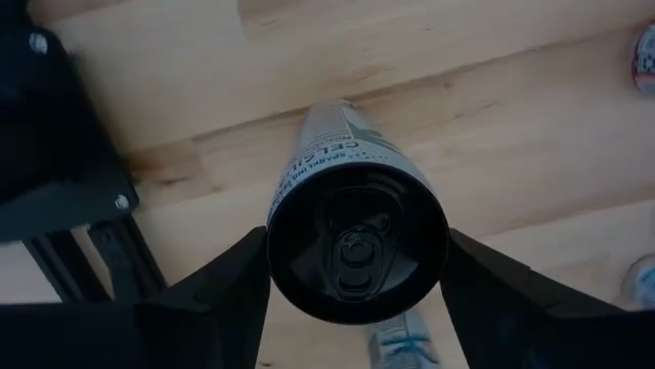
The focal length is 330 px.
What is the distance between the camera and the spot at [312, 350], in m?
Close to 0.319 m.
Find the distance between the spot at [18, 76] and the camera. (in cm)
About 19.8 cm from the camera.
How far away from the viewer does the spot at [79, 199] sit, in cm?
Maybe 22.8 cm.
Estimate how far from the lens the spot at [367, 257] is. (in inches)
It's roughly 3.8 in from the lens.
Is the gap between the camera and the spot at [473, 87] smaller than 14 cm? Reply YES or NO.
NO
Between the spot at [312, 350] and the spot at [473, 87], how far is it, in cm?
Straight line: 27.0 cm.
